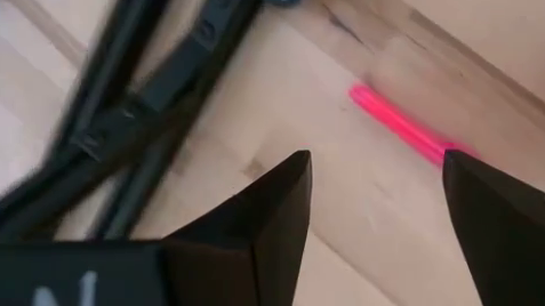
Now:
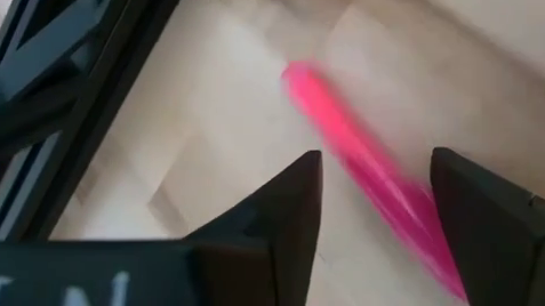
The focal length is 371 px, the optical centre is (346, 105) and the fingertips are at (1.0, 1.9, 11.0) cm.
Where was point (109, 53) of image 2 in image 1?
[211, 70]
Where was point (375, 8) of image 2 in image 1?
[412, 38]
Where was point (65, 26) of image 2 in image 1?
[189, 57]
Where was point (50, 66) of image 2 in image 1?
[182, 86]
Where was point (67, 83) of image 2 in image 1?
[186, 96]
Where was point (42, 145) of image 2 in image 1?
[158, 140]
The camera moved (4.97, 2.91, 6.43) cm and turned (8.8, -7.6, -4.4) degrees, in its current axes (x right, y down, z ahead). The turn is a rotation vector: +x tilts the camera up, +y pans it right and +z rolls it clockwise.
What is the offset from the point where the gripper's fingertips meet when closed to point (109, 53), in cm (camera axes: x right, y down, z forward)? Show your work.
In image 1: (211, 70)
Lens distortion: small
Corrected for the turn = (211, 70) rotated by (-8.8, 7.6, 4.4) degrees = (266, 119)
Parallax in x = 266 - 109 = 157 px
Pixels from centre = 266 - 346 = -80 px
Depth = (focal length × move right - pixels from centre × move ahead) / parallax = (371 × 4.97 - (-80) × 6.43) / 157 = (1843.87 - (-514.4)) / 157 = 2358.27 / 157 = 15.0 cm
Right of the camera = (x - centre x) × depth / focal length = (109 - 346) × 15.0 / 371 = -9.6 cm
Down from the camera = (y - centre y) × depth / focal length = (53 - 105) × 15.0 / 371 = -2.1 cm
Offset = (right, down, depth) - fingertips = (-9.6, -2.1, 15.0) - (1.0, 1.9, 11.0) = (-10.6, -4.0, 4.0) cm
Is that point where the fingertips would close? no
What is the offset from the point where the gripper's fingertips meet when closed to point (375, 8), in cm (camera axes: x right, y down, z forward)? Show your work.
In image 1: (412, 38)
Lens distortion: small
Corrected for the turn = (412, 38) rotated by (-8.8, 7.6, 4.4) degrees = (466, 102)
Parallax in y = 102 - 8 = 94 px
Pixels from centre = 102 - 105 = -3 px
Depth = (focal length × move down - pixels from centre × move ahead) / parallax = (371 × 2.91 - (-3) × 6.43) / 94 = (1079.61 - (-19.29)) / 94 = 1098.9 / 94 = 11.7 cm
Right of the camera = (x - centre x) × depth / focal length = (375 - 346) × 11.7 / 371 = 0.9 cm
Down from the camera = (y - centre y) × depth / focal length = (8 - 105) × 11.7 / 371 = -3.1 cm
Offset = (right, down, depth) - fingertips = (0.9, -3.1, 11.7) - (1.0, 1.9, 11.0) = (-0.1, -5.0, 0.7) cm
Is that point where the fingertips would close? no
